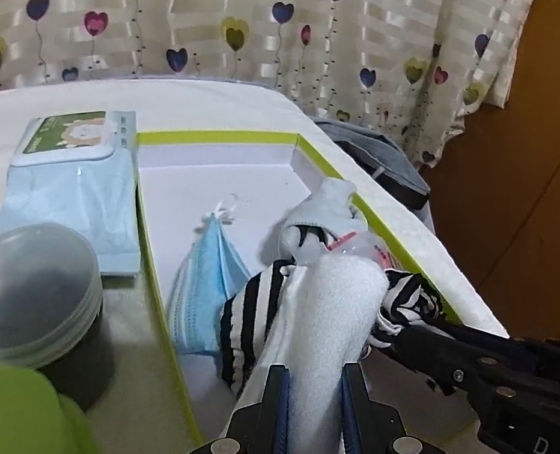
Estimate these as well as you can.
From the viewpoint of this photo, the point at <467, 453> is 15.2 cm away.
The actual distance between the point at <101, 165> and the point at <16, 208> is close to 5.1 cm.
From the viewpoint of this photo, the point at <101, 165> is 18.2 cm away.
